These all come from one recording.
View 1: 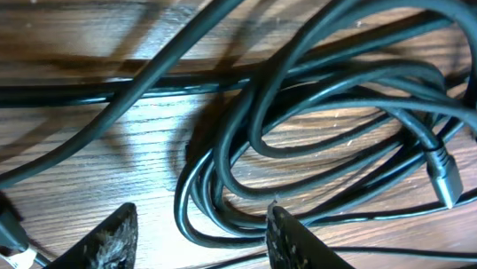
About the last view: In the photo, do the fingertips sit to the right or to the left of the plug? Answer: left
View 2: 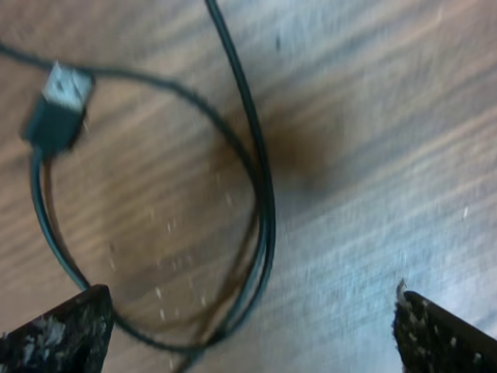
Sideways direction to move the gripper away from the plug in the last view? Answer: right
